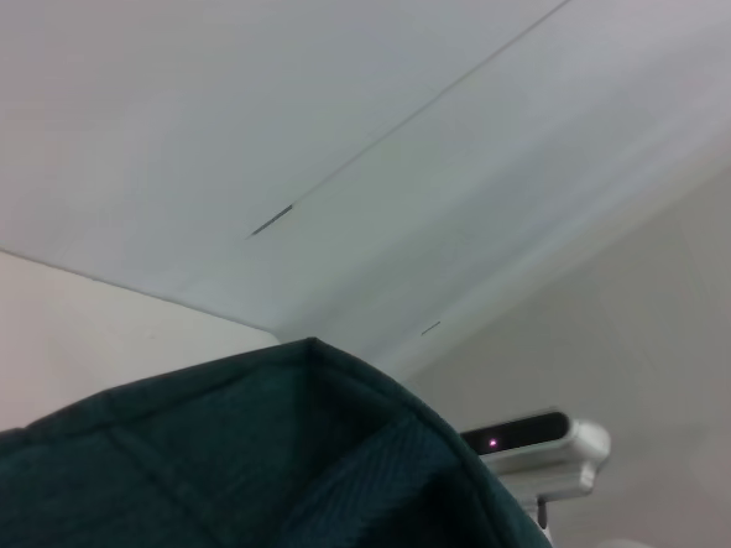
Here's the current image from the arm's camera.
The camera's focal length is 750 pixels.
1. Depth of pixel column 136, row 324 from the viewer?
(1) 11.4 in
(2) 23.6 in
(2) 23.6 in
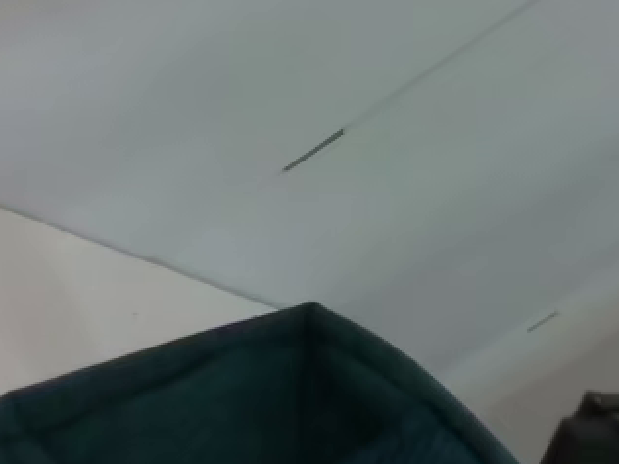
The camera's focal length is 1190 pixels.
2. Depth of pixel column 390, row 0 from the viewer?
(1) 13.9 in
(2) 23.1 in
(2) 23.1 in
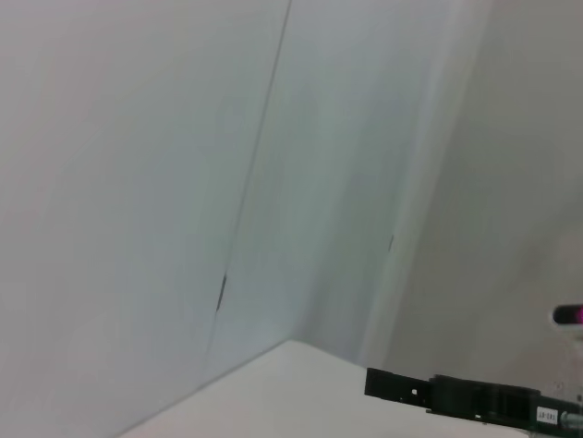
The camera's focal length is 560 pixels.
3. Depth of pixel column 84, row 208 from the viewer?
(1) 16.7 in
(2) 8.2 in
(1) 16.7 in
